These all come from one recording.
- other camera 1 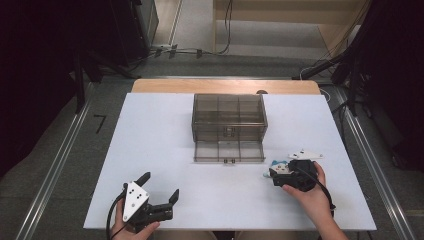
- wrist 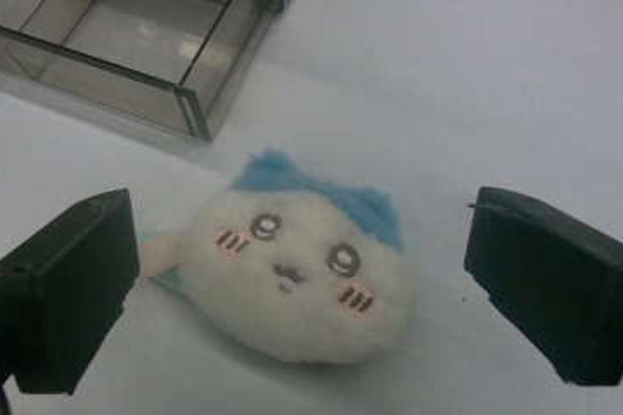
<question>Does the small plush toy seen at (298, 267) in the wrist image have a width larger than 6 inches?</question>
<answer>No</answer>
